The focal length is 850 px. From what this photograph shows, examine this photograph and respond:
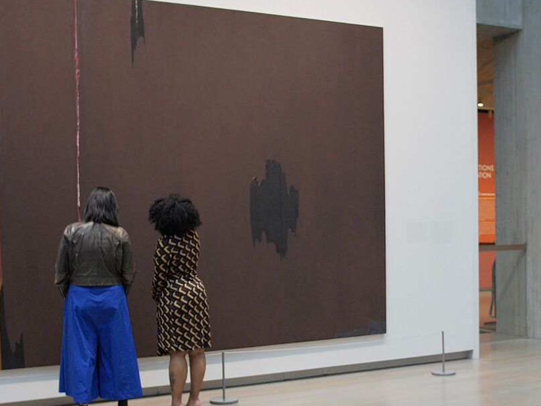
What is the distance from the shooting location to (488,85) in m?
11.4

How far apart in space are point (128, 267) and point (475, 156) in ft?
12.6

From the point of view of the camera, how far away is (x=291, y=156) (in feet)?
23.0

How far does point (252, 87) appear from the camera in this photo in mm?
6873

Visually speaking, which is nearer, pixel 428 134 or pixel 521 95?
pixel 428 134

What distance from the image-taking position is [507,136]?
9671 millimetres

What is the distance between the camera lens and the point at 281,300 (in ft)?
22.7

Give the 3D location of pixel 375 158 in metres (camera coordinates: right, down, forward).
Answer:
(0.92, -0.39, 7.34)

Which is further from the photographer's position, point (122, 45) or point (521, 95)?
point (521, 95)

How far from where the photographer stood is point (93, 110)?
20.7ft

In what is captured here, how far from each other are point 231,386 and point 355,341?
46.3 inches

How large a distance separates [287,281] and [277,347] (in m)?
0.56

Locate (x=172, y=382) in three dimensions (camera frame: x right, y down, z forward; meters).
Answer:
(-0.64, 1.19, 5.70)

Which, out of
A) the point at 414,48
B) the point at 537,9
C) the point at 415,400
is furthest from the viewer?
the point at 537,9

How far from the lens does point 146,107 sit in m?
6.47

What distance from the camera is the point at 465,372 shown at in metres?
7.20

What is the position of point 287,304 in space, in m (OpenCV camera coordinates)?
(0.15, 0.83, 6.94)

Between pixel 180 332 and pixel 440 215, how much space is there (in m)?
3.01

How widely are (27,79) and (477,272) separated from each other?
14.1ft

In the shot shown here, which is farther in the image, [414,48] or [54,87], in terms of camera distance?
[414,48]

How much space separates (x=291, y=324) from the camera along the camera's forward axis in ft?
22.8

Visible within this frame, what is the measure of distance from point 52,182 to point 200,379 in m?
1.75

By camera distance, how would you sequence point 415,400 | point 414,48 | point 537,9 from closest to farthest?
point 415,400, point 414,48, point 537,9
